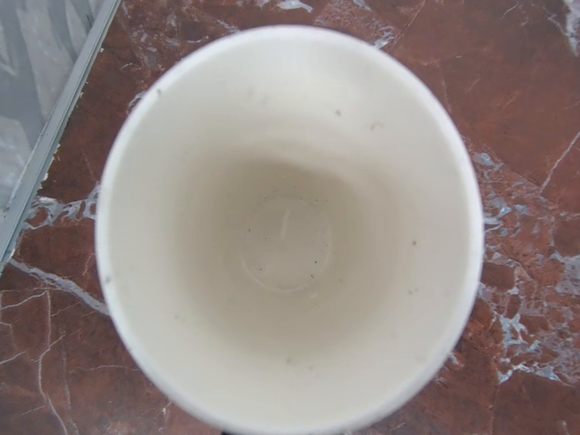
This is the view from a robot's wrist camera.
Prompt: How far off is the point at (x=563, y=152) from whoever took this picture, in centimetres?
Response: Around 16 centimetres.

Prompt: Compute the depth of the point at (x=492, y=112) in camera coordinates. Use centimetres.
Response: Around 17 centimetres.

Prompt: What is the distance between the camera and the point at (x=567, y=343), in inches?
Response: Around 6 inches.

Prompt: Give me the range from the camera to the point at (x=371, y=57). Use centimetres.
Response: Around 7 centimetres.

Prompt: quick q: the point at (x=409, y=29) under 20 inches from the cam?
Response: Yes.

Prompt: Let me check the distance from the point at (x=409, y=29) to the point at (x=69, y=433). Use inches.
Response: Around 12 inches.

